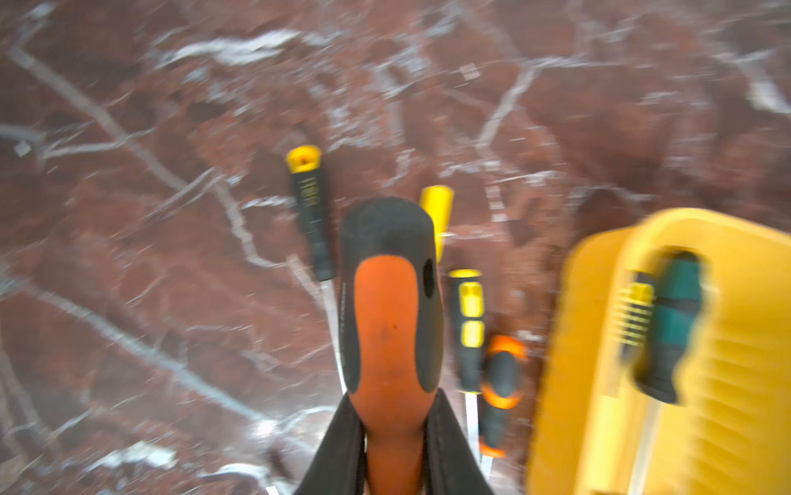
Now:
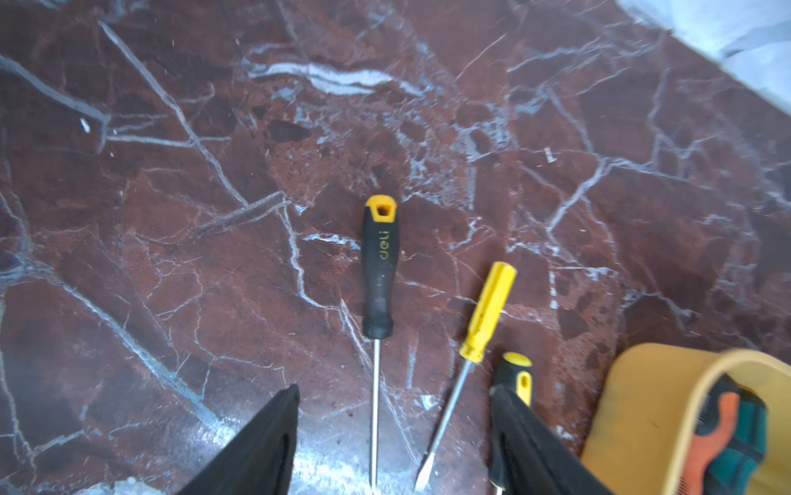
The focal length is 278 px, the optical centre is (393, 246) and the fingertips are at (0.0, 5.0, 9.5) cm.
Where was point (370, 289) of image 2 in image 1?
[308, 237]
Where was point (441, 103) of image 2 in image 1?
[350, 46]
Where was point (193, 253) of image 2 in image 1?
[145, 241]
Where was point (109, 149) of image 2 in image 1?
[49, 165]
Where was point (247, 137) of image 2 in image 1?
[170, 125]
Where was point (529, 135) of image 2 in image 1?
[444, 57]
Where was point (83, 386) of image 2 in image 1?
[80, 374]
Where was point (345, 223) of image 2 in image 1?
[279, 184]
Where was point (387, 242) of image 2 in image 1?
[311, 189]
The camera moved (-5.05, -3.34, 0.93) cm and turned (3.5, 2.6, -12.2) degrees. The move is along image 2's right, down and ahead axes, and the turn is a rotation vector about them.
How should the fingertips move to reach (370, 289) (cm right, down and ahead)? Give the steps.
Match in image 1: (308, 237)
Lens distortion: small
Corrected for the turn = (308, 237) rotated by (-3.5, -2.6, 12.2) degrees = (296, 235)
Parallax in x = 296 − 370 = -74 px
Pixels from centre = 296 − 393 = -97 px
Depth = (focal length × move right − pixels from centre × move ahead) / parallax = (278 × (-5.05) − (-97) × 0.93) / (-74) = (-1403.9 − (-90.21)) / (-74) = -1313.69 / (-74) = 17.8 cm
Right of the camera ≈ -1.4 cm
Down from the camera ≈ 2.6 cm
From the fingertips = (right, down, depth) − fingertips = (-1.4, 2.6, 17.8) − (0.0, 5.0, 9.5) = (-1.4, -2.4, 8.3) cm
Between the fingers? no
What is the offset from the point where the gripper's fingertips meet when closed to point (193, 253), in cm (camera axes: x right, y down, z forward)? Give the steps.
Match in image 1: (145, 241)
Lens distortion: small
Corrected for the turn = (145, 241) rotated by (-3.5, -2.6, 12.2) degrees = (128, 202)
Parallax in x = 128 − 193 = -65 px
Pixels from centre = 128 − 393 = -265 px
Depth = (focal length × move right − pixels from centre × move ahead) / parallax = (278 × (-5.05) − (-265) × 0.93) / (-65) = (-1403.9 − (-246.45)) / (-65) = -1157.45 / (-65) = 17.8 cm
Right of the camera = (x − centre x) × depth / focal length = (193 − 393) × 17.8 / 278 = -12.8 cm
Down from the camera = (y − centre y) × depth / focal length = (253 − 246) × 17.8 / 278 = 0.4 cm
From the fingertips = (right, down, depth) − fingertips = (-12.8, 0.4, 17.8) − (0.0, 5.0, 9.5) = (-12.8, -4.6, 8.3) cm
Between the fingers? no
